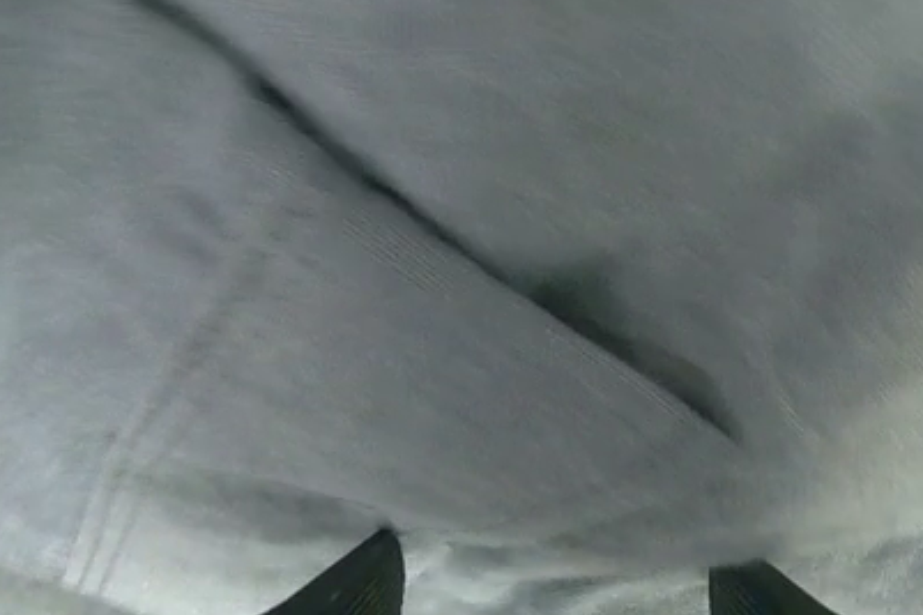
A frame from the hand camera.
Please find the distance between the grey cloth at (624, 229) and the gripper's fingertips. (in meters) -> That's about 0.066 m.
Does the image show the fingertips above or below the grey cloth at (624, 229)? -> In the image, the fingertips are below the grey cloth at (624, 229).
